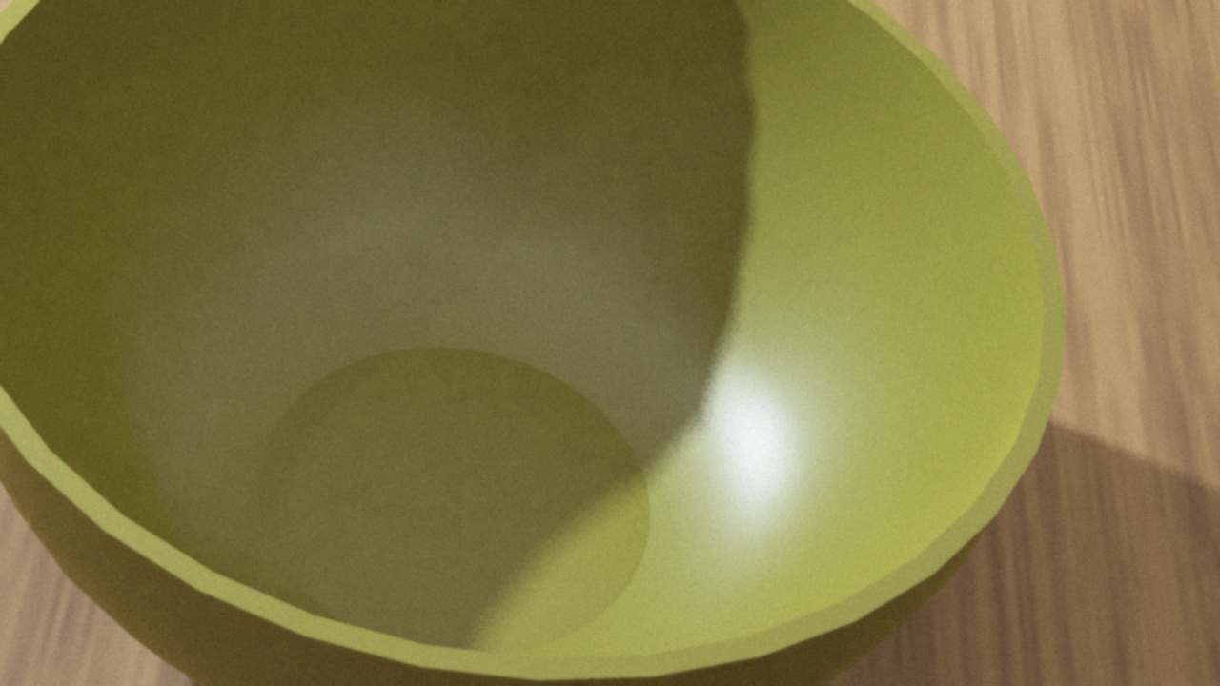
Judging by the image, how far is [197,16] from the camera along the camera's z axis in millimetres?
356

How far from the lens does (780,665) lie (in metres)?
0.28

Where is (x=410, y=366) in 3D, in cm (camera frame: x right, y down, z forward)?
(-3.2, 0.4, 37.4)

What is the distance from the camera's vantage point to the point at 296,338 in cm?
37.1

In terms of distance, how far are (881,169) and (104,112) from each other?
0.12 meters

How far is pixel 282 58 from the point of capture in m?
0.37

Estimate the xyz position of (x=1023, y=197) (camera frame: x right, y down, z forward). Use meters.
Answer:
(0.059, -0.021, 0.332)

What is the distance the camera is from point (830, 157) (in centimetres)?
36.7

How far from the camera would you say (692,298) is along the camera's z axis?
0.38 metres

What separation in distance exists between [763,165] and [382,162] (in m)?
0.06

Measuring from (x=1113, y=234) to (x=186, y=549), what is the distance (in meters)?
0.19

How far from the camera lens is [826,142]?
0.37 m

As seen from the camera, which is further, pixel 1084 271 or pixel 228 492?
pixel 1084 271

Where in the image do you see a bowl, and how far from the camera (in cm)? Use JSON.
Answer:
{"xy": [510, 332], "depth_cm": 38.1}

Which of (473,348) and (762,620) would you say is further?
(473,348)

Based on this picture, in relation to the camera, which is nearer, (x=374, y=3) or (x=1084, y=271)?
(x=374, y=3)

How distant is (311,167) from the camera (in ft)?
1.23

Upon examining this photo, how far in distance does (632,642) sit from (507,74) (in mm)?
98
